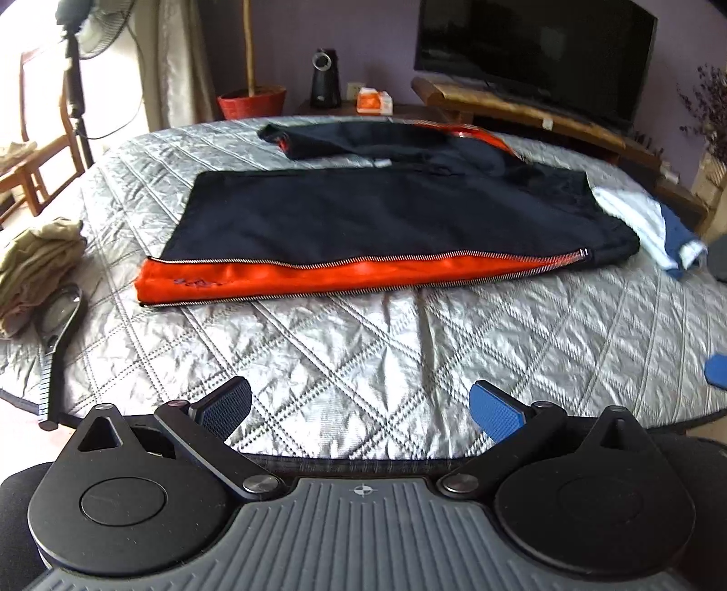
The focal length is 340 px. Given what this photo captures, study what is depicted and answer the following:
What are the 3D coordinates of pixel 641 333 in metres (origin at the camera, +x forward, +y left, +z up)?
(0.260, -0.285, -0.029)

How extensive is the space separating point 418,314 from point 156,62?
1.339m

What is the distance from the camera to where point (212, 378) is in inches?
8.39

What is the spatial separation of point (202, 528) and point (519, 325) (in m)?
0.268

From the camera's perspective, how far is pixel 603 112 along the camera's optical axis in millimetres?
1007

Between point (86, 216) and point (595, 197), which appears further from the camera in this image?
point (595, 197)

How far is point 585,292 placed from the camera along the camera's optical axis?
0.295 meters

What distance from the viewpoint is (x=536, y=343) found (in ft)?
0.812

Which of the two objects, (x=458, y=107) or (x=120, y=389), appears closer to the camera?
(x=120, y=389)

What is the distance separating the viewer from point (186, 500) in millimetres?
51

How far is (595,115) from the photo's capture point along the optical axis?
102.4cm

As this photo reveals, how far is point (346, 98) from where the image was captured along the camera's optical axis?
128.5 centimetres

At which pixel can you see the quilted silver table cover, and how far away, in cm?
(364, 355), 23.4 cm

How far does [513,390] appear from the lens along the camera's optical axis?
21.7 cm

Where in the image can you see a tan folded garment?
[37,268]

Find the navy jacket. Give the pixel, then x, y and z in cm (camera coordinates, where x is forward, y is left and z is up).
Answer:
[386,218], at (35.0, -2.5, 9.0)

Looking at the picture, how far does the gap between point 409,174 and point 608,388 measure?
35.0 centimetres

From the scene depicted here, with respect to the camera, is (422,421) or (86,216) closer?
(422,421)

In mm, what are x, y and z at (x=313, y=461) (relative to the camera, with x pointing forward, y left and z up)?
(179, 28, -90)

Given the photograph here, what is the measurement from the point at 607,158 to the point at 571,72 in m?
0.388
